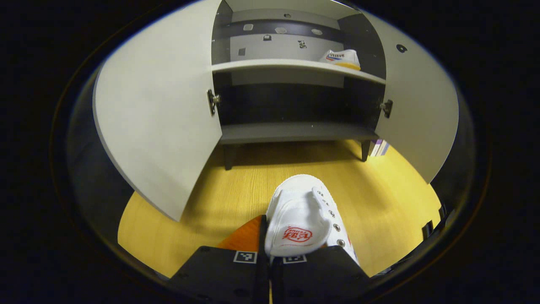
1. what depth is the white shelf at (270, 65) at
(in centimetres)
21.9cm
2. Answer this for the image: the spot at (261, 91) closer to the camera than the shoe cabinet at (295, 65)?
No
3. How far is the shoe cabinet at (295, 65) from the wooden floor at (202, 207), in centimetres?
42.9cm
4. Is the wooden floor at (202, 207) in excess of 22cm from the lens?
Yes
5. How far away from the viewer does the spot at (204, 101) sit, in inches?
9.0in
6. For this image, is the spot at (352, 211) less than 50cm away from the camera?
Yes
